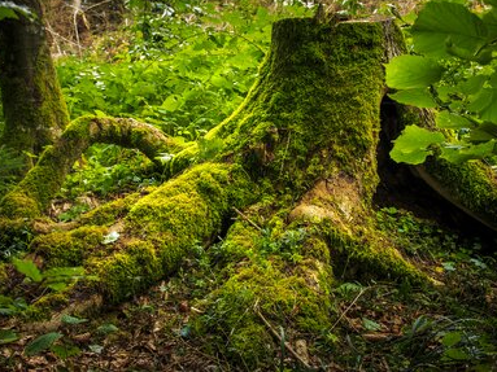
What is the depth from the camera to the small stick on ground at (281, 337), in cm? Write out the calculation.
Edges: (254, 302), (309, 370)
Physical span across the line of sight ≈ 41.1 cm
Apparent span = √((309 - 254)² + (370 - 302)²) = 87 px
Focal length ≈ 510 px
Distance from the camera = focal length · physical span / apparent span = 510 · 41.1 / 87 = 240.9 cm
